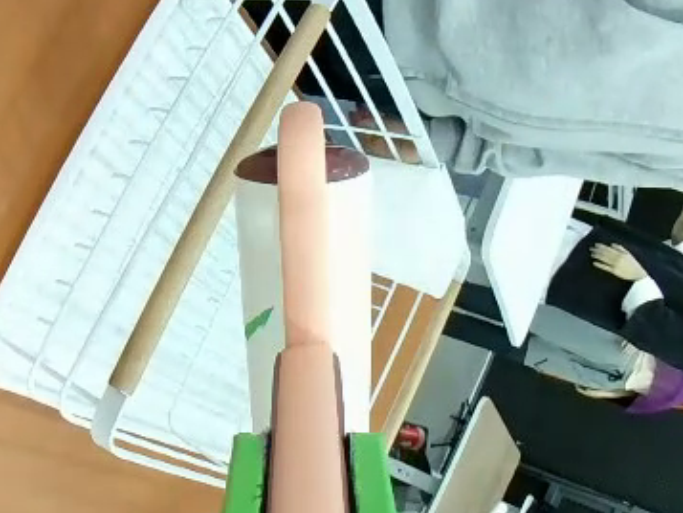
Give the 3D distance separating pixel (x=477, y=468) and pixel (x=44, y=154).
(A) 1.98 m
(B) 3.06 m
A
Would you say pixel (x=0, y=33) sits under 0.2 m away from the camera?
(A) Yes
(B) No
B
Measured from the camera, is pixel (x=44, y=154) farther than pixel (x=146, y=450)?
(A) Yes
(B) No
B
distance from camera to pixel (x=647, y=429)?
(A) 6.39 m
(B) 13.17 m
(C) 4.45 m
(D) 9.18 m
C
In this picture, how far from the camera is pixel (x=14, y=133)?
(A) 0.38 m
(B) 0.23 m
A
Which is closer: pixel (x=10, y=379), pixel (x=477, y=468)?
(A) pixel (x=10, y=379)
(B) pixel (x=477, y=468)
A
